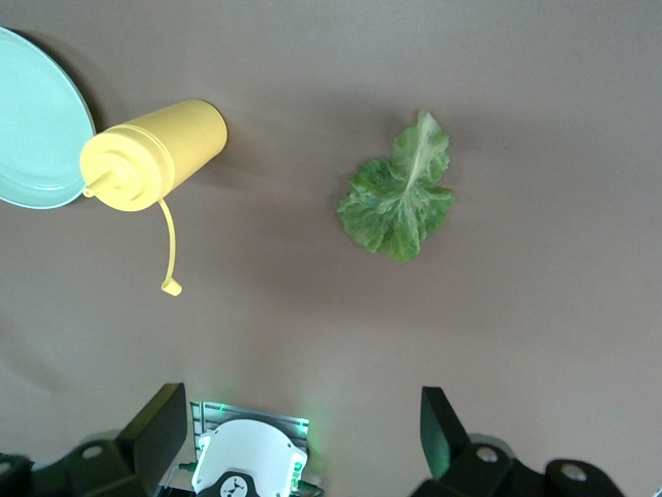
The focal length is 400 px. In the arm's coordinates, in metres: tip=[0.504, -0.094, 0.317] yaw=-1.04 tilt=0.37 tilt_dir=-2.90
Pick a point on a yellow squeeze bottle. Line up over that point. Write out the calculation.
Yellow squeeze bottle: pixel (134, 163)
Spot straight below the gripper: (351, 176)
Offset right in the picture ≈ -0.150 m
Offset up in the picture ≈ 0.054 m
Picture right, in the arm's axes = (cos(yaw), sin(yaw)) = (cos(-1.04), sin(-1.04)) = (0.506, -0.862)
Picture up, in the arm's axes = (-sin(yaw), cos(yaw)) = (0.862, 0.506)
Move = offset right × picture right + offset up × picture up = -0.150 × (0.506, -0.862) + 0.054 × (0.862, 0.506) = (-0.029, 0.157) m
Goal = tip + move = (0.504, -0.094) + (-0.029, 0.157) = (0.475, 0.063) m
Distance to move = √((-0.029)² + 0.157²) = 0.160 m
Lined up before the move (within 0.02 m)? 0.160 ≥ 0.02, so no
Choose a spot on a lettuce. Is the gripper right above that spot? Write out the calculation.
Lettuce: pixel (396, 204)
Spot straight below the gripper: (351, 176)
Offset right in the picture ≈ 0.051 m
Offset up in the picture ≈ -0.028 m
Picture right, in the arm's axes = (cos(yaw), sin(yaw)) = (cos(-1.04), sin(-1.04)) = (0.506, -0.862)
Picture up, in the arm's axes = (-sin(yaw), cos(yaw)) = (0.862, 0.506)
Move = offset right × picture right + offset up × picture up = 0.051 × (0.506, -0.862) + (-0.028) × (0.862, 0.506) = (0.002, -0.058) m
Goal = tip + move = (0.504, -0.094) + (0.002, -0.058) = (0.506, -0.152) m
Distance to move = √(0.002² + (-0.058)²) = 0.058 m
Lined up (within 0.02 m)? 0.058 ≥ 0.02, so no
